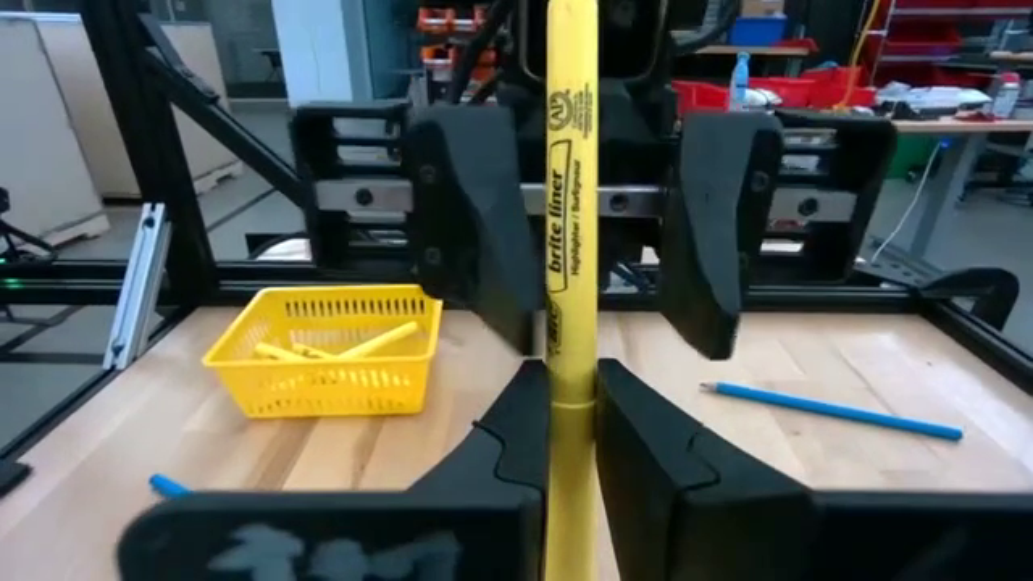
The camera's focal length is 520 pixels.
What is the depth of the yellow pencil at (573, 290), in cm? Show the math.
True size: about 1.0 cm
Edges: (546, 290), (597, 290)
Size in pixels = 597 - 546 = 51 px
Distance = focal length * true size / size in pixels = 520 * 1.0 / 51 = 10.2 cm
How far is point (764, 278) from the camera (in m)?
0.18
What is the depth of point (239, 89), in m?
4.91
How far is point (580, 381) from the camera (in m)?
0.10
